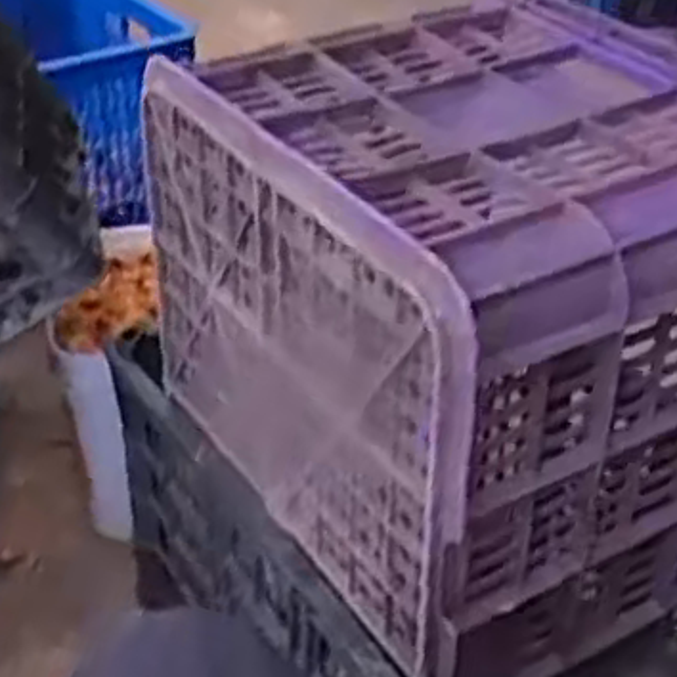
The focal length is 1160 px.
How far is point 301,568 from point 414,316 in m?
0.271

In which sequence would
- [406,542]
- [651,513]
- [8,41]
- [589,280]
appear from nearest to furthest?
[589,280] → [406,542] → [651,513] → [8,41]

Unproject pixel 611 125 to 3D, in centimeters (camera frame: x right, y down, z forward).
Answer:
(16.2, -12.7, 67.5)

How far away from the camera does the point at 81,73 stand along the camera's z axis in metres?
1.414

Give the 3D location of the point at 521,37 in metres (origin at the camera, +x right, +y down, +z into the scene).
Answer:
(0.128, -0.210, 0.791)

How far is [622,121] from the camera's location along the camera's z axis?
0.682m

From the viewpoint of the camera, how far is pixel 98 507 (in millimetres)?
1123

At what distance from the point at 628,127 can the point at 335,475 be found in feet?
0.879

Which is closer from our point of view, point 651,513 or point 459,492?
point 459,492

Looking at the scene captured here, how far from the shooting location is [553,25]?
31.14 inches

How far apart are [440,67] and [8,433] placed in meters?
0.684

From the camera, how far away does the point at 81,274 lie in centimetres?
80.4

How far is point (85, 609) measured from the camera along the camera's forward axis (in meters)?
1.079

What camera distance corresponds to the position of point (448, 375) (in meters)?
0.526

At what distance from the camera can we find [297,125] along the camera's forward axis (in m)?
0.666

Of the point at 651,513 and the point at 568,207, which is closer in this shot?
the point at 568,207

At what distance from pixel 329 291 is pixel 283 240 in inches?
1.86

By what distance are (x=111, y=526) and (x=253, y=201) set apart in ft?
1.859

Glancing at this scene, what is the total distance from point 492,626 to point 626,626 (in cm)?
12.0

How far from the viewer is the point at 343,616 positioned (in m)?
0.710

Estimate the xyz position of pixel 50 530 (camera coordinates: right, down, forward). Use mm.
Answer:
(-275, 183, 1132)

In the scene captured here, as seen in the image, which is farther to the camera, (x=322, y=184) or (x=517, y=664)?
(x=517, y=664)

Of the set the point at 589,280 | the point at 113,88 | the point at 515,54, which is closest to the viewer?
the point at 589,280
